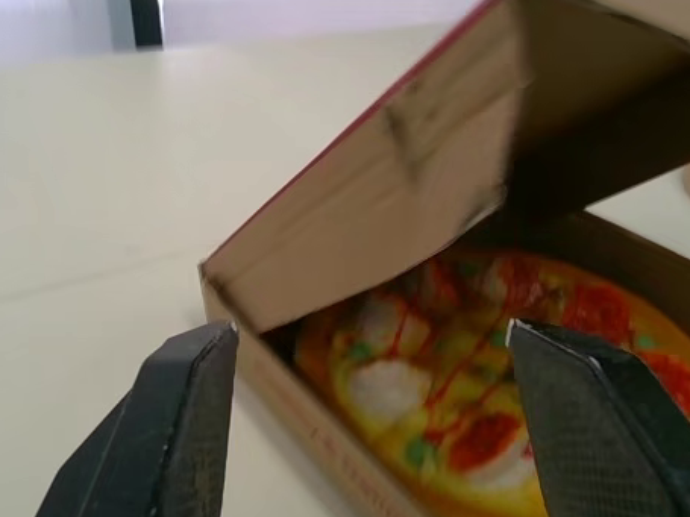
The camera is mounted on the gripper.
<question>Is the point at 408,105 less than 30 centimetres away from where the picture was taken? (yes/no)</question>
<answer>Yes</answer>
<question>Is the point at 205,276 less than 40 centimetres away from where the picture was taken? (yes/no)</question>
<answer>Yes</answer>
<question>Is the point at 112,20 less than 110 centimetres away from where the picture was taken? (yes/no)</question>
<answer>Yes</answer>
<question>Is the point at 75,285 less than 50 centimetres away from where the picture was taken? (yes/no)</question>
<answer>Yes</answer>
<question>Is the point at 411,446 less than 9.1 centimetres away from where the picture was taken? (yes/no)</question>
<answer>No</answer>
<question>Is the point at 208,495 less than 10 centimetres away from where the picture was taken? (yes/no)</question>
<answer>Yes</answer>
